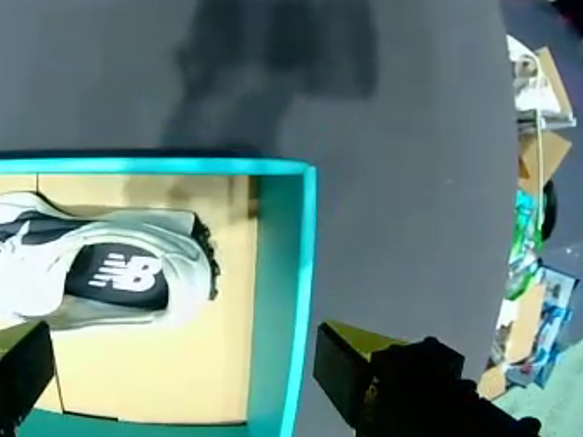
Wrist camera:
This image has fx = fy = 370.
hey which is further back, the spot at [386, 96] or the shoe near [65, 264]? The spot at [386, 96].
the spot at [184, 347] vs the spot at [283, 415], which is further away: The spot at [184, 347].
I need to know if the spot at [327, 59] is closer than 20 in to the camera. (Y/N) Y.
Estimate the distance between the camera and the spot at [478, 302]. 18 in.
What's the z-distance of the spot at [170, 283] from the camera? 9 in.
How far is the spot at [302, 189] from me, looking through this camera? 8 in.
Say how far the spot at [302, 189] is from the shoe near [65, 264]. 6 in.
